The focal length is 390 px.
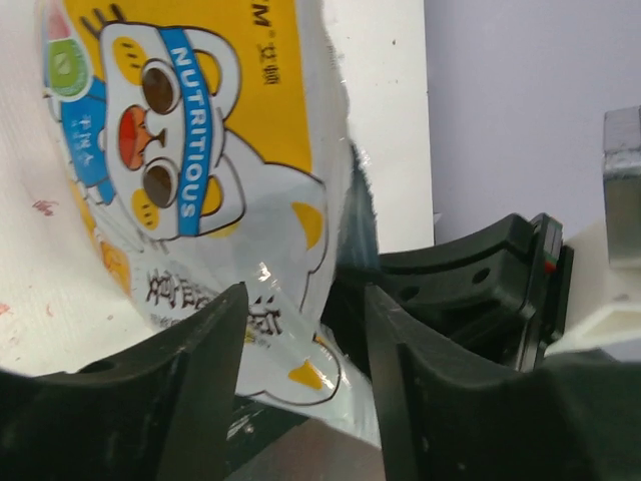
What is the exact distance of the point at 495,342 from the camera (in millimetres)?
143

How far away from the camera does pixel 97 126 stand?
0.740 ft

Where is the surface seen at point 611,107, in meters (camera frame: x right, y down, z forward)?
(0.379, -0.181, 0.509)

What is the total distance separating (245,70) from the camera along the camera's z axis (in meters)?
0.177

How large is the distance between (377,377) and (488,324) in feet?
0.150

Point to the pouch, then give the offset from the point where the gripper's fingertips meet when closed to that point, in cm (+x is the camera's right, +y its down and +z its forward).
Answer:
(300,361), offset (-0.6, 4.4, 6.3)

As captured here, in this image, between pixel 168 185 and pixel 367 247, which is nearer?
pixel 367 247

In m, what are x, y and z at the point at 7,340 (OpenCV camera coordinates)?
(-0.270, 0.081, 0.331)

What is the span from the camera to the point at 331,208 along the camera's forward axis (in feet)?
0.602

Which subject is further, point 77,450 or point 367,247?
point 367,247

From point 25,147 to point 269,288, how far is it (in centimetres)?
26.4

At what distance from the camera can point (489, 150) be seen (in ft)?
2.122

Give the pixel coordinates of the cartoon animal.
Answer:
(165, 140)

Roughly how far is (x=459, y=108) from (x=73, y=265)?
1.982 ft

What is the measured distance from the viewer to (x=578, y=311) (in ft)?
0.430

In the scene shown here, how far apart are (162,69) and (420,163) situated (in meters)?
0.537

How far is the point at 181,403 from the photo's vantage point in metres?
0.081

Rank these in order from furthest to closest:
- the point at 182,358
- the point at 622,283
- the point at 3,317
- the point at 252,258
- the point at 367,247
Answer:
the point at 3,317, the point at 252,258, the point at 367,247, the point at 622,283, the point at 182,358

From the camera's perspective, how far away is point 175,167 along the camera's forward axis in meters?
0.208
